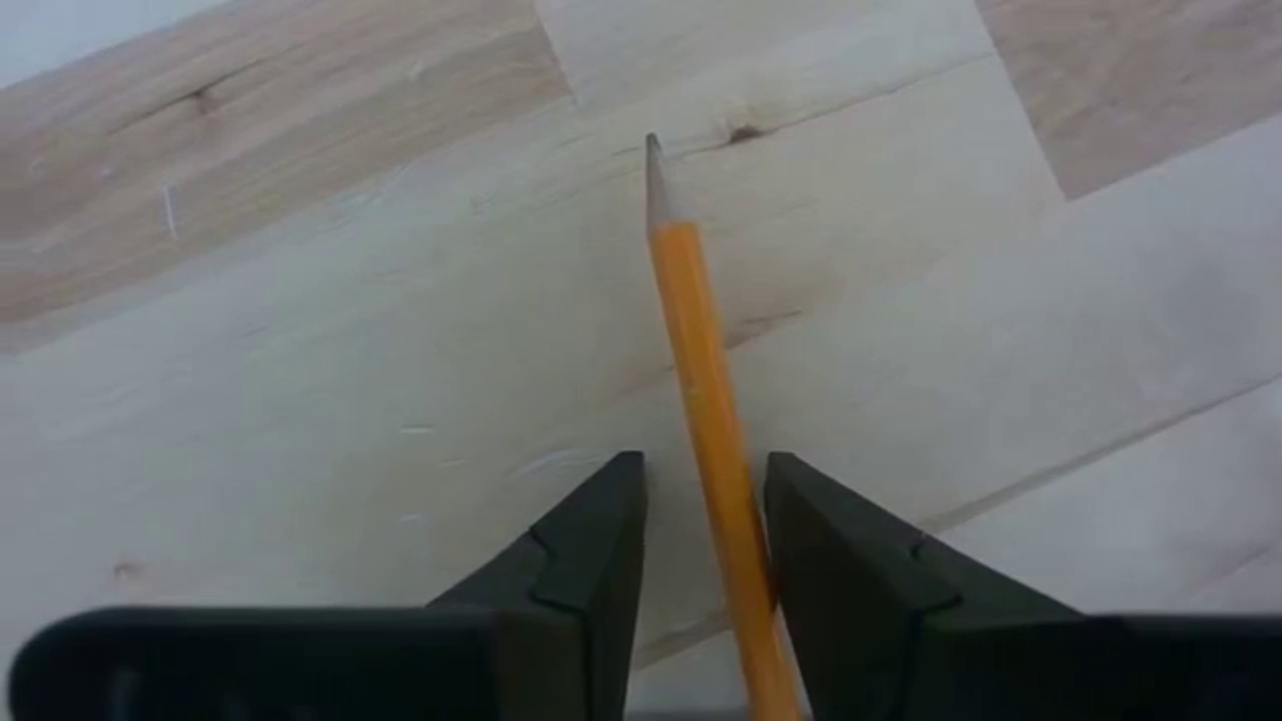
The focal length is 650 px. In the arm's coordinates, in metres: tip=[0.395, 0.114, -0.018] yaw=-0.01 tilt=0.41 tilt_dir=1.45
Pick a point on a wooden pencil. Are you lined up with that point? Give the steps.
Wooden pencil: pixel (700, 419)
Going straight down, the gripper lands at: (706, 473)
Error right in the picture ~ -0.003 m
Error up in the picture ~ 0.009 m
Picture right, in the arm's axes = (cos(yaw), sin(yaw)) = (cos(-0.01), sin(-0.01)) = (1.000, -0.010)
Picture up, in the arm's axes = (-sin(yaw), cos(yaw)) = (0.010, 1.000)
Move = error right * picture right + error up * picture up = -0.003 * (1.000, -0.010) + 0.009 * (0.010, 1.000) = (-0.003, 0.009) m
New position = tip + move = (0.395, 0.114) + (-0.003, 0.009) = (0.392, 0.123) m
Length of the move = sqrt((-0.003)**2 + 0.009**2) = 0.009 m
Lined up (within 0.02 m)? 0.009 < 0.02, so yes
